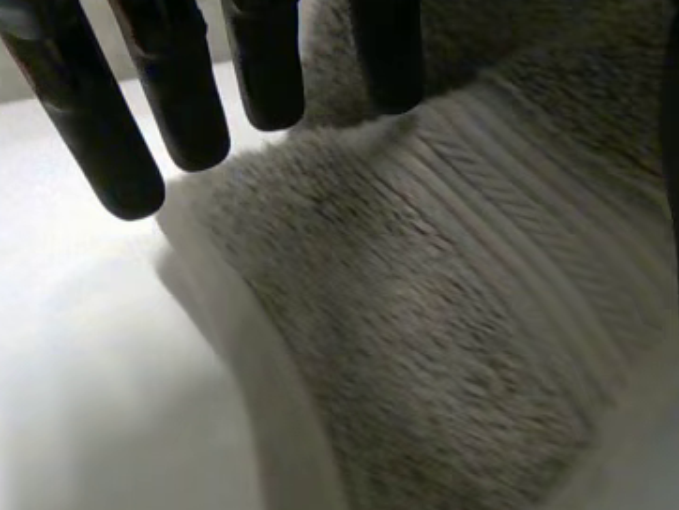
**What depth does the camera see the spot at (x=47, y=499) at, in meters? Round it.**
0.17

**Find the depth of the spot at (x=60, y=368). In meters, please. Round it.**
0.22

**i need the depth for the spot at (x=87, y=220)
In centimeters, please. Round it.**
34

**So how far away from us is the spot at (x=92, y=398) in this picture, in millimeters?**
206

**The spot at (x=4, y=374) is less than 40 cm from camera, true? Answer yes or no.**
yes

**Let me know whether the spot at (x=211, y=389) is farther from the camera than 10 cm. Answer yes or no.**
yes

